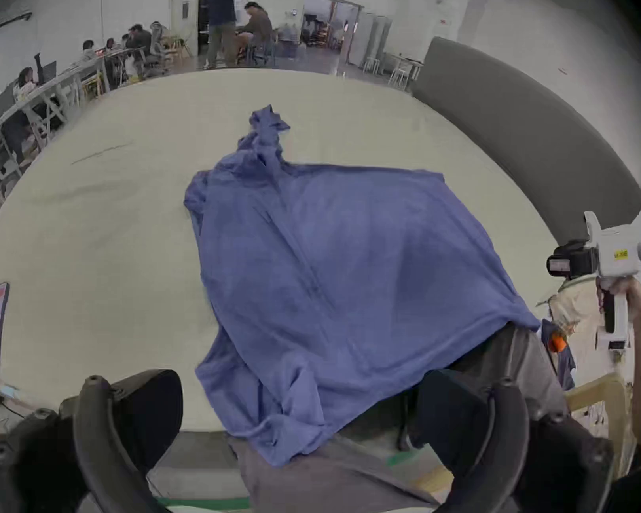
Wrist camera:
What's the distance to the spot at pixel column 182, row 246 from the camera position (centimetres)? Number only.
26.0
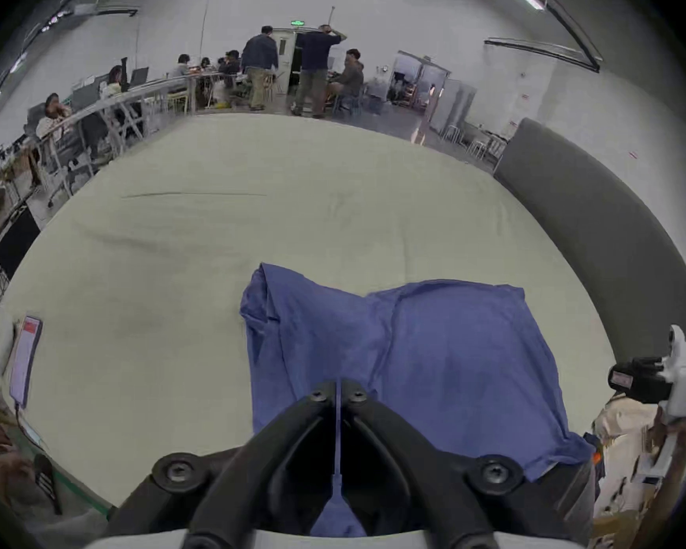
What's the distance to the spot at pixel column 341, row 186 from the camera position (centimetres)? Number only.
52.9
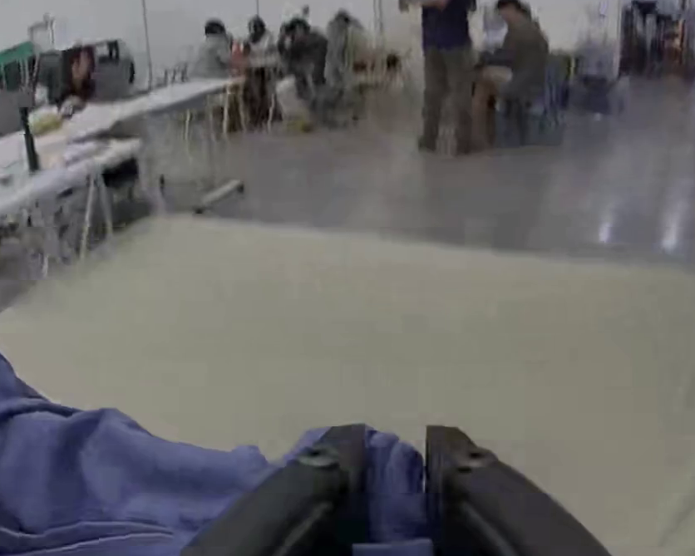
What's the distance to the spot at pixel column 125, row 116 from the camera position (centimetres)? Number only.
193.4
